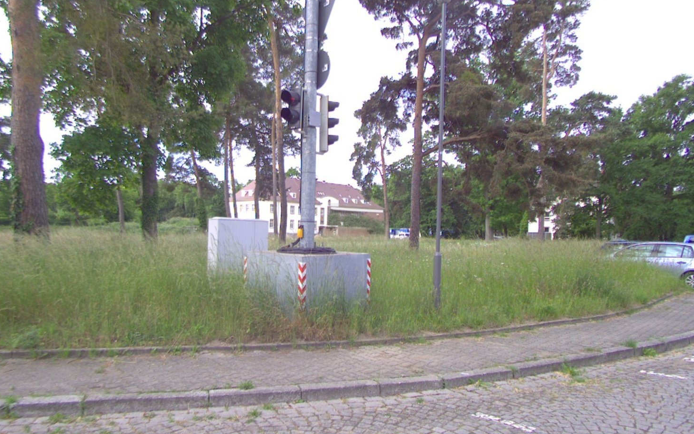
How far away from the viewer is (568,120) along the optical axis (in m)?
61.3

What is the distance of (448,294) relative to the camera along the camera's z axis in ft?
25.6

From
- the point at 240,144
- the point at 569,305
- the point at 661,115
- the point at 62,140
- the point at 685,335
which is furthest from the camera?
the point at 661,115

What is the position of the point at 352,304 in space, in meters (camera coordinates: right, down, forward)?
(0.06, 1.17, 6.51)

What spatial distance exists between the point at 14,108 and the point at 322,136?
682cm

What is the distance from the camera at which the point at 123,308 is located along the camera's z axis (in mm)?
5706

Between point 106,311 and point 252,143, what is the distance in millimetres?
47821

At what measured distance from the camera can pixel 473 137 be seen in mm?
20473

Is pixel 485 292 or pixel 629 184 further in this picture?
pixel 629 184

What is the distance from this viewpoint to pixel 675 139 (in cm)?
7482

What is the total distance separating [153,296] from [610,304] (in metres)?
8.50

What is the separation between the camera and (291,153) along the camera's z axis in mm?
59650

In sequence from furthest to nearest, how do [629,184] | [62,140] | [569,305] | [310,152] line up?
[629,184], [62,140], [569,305], [310,152]

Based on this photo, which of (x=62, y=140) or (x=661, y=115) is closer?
(x=62, y=140)

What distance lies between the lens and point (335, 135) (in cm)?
747

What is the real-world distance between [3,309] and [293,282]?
11.6ft

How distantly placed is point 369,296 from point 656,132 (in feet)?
311

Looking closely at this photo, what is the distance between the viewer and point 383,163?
241ft

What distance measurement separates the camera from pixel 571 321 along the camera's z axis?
27.3 feet

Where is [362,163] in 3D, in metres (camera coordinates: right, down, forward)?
(2.26, -7.98, 73.62)

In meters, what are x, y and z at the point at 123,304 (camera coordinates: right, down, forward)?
(-2.88, 1.08, 5.75)

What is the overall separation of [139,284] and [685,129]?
3500 inches
